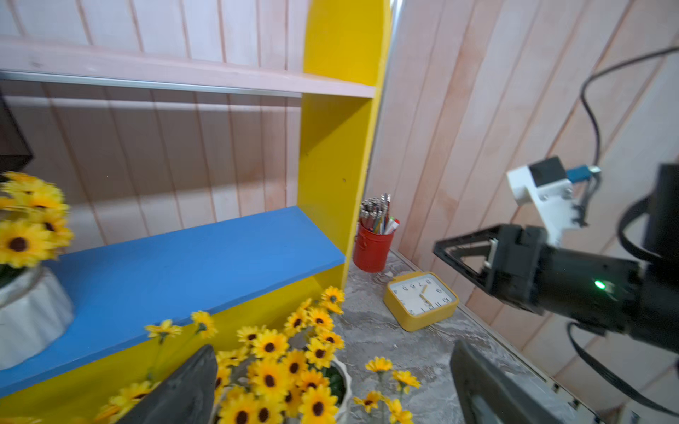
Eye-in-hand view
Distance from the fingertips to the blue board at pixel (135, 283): 36 cm.
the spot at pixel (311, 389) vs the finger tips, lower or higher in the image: Lower.
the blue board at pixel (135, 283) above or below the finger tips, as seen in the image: Above.
